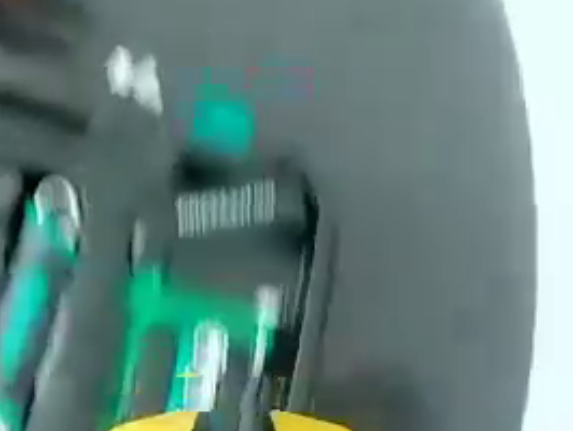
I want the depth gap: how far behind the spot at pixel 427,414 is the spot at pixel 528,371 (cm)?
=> That's about 6.2 centimetres.
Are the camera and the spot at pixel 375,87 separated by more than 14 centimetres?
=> Yes.
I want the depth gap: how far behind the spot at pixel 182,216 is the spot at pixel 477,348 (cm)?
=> Roughly 9.0 centimetres.
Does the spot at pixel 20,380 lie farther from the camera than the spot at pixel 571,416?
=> No.
